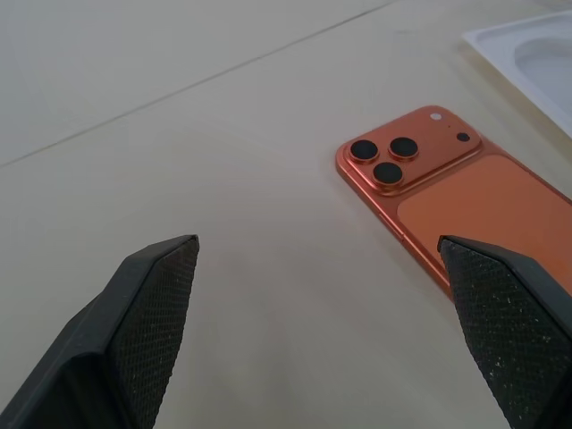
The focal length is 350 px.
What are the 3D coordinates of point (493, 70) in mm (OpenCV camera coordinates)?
(143, -100, 241)

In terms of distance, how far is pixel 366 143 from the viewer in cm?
19.2

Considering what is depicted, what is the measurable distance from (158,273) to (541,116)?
0.24 meters

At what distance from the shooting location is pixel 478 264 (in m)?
0.08

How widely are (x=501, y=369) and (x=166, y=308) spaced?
0.237 ft

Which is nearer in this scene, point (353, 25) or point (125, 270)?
point (125, 270)

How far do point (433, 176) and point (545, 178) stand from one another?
0.207 ft

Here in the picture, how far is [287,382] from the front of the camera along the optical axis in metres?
0.12

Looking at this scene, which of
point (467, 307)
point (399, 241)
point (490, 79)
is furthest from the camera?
point (490, 79)

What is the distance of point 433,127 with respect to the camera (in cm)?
19.8

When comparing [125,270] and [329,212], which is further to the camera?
[329,212]

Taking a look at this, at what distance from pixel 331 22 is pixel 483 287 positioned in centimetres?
28.1

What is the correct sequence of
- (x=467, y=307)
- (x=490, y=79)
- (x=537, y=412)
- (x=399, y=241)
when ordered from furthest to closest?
(x=490, y=79), (x=399, y=241), (x=467, y=307), (x=537, y=412)

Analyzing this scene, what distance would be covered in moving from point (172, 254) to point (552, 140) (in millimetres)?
220

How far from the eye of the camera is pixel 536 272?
70 mm

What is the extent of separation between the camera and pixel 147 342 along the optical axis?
67 mm

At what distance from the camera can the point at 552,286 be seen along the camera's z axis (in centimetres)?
6.6

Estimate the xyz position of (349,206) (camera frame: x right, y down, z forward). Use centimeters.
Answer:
(3.4, -0.5, 18.8)

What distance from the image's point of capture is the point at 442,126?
0.20 meters

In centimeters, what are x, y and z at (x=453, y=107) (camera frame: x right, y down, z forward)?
(10.6, -6.8, 22.2)

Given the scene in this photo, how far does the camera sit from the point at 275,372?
0.380 ft

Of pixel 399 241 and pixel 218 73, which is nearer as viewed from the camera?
pixel 399 241
